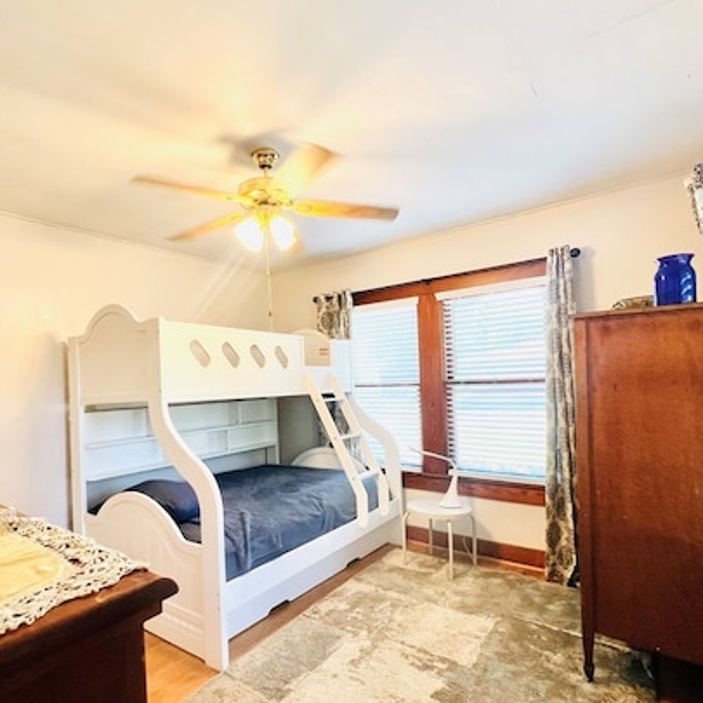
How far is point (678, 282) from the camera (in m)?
1.910
